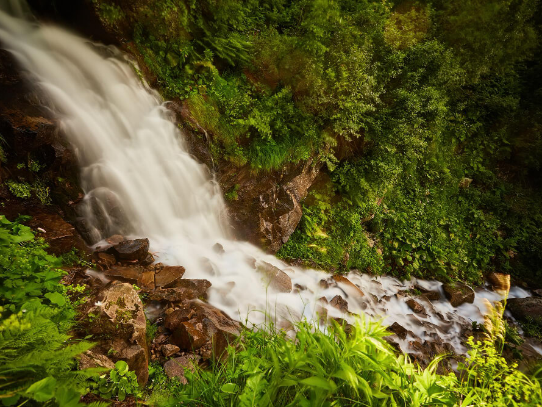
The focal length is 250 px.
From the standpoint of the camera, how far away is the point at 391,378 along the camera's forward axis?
160cm

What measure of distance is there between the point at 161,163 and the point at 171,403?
4571 millimetres

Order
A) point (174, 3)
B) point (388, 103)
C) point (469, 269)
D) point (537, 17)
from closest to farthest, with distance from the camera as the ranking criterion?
point (174, 3), point (388, 103), point (469, 269), point (537, 17)

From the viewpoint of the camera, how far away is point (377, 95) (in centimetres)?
647

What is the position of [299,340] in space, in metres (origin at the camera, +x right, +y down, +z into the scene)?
(0.22, 1.08, 1.99)

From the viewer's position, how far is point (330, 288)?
6.43 metres

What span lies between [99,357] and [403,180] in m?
10.6

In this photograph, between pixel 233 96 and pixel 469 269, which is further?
pixel 469 269

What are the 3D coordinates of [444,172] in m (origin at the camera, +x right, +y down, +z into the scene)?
(7.35, -1.29, 10.88)

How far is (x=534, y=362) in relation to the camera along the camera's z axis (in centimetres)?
580

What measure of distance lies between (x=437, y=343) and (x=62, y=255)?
770cm

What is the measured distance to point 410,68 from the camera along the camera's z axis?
7440 mm

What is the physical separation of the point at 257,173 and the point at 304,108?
204 cm

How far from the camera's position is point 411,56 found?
739 cm

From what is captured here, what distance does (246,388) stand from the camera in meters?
1.50

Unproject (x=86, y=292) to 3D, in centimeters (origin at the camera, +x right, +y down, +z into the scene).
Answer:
(-217, 105, 287)

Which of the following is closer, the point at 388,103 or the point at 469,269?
the point at 388,103

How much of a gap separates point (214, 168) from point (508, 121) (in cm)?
1399

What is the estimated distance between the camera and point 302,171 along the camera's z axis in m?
7.13

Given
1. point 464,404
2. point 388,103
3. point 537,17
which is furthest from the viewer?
point 537,17

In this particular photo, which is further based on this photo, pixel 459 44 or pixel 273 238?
pixel 459 44

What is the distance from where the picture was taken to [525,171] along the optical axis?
11.4 meters

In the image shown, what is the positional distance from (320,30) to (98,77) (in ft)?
16.1
